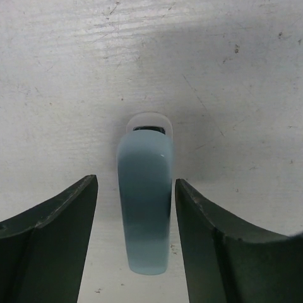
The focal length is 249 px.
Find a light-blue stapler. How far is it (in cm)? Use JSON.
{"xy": [144, 202], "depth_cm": 13.1}
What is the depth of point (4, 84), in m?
0.161
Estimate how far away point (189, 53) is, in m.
0.144
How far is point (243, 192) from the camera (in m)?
0.176
